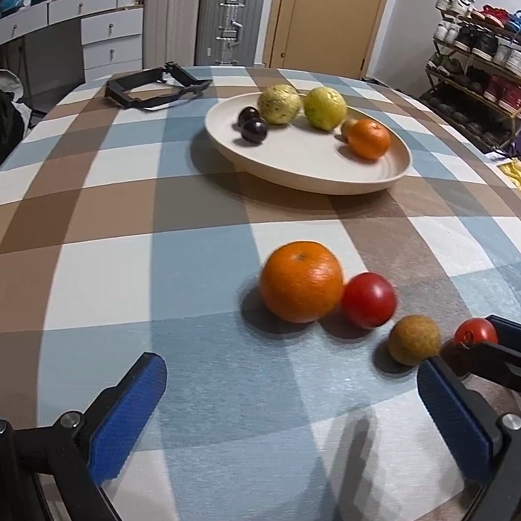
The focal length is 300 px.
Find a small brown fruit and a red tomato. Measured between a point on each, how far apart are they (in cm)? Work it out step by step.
Small brown fruit: pixel (413, 340), depth ≈ 15.8 cm
Red tomato: pixel (368, 299), depth ≈ 16.7 cm
Gap in the image plane ≈ 3.4 cm
Depth gap = 16.7 - 15.8 = 0.9 cm
Total distance = √(gap in the image plane² + depth gap²) = √(3.4² + 0.9²) = 3.5 cm
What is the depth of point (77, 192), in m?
0.22
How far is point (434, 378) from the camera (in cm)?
9.5
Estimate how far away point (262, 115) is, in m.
0.33
